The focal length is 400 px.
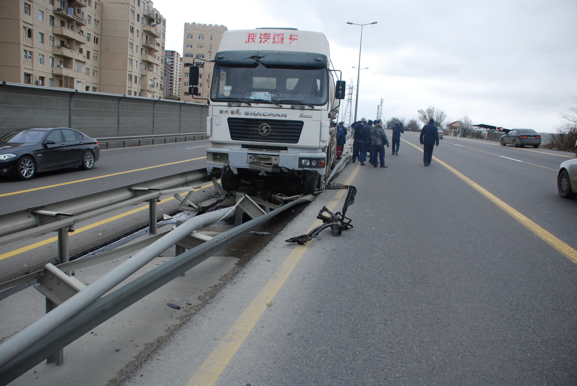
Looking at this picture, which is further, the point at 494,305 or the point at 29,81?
the point at 29,81

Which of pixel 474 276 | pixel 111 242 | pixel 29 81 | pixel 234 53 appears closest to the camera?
pixel 474 276

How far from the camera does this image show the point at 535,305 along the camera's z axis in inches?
145

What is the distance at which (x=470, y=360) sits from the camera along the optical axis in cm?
280

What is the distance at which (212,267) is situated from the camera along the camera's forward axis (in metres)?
4.75

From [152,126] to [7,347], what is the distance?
2582cm

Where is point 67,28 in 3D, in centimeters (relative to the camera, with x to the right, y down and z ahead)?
(-2959, -2214, 5403)

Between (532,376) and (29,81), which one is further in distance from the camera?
(29,81)

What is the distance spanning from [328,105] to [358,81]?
42.8 m

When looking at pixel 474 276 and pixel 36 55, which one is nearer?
pixel 474 276

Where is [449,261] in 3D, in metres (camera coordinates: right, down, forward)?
(1.94, 0.82, 4.86)

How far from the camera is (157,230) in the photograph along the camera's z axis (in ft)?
20.9

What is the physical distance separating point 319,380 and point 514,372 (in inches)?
52.1

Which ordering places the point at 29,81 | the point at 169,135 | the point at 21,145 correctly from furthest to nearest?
the point at 29,81, the point at 169,135, the point at 21,145

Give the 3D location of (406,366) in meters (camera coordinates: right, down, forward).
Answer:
(0.80, 1.17, 2.71)

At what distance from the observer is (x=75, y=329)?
230cm

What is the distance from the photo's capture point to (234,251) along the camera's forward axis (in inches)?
216

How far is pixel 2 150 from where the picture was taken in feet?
33.7

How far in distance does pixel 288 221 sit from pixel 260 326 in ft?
13.9

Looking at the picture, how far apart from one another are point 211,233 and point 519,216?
18.0ft

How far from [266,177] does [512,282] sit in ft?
18.6

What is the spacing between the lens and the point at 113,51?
205 ft

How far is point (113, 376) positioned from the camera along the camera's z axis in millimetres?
2623
